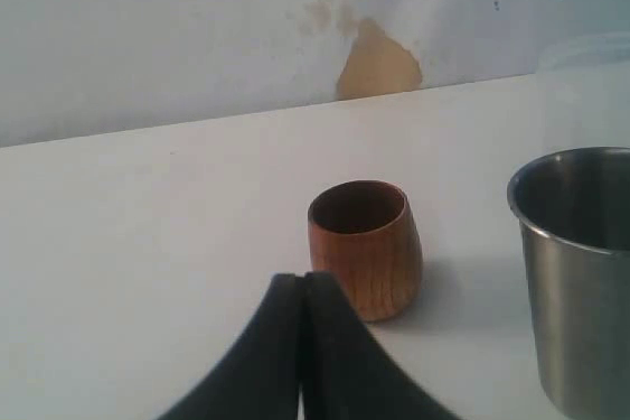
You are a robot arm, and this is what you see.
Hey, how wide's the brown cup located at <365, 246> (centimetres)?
6.9 centimetres
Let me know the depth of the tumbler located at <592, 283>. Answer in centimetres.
22.2 centimetres
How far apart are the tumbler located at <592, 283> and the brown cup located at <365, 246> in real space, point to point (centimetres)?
12.6 centimetres
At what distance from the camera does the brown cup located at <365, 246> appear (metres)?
0.322 metres
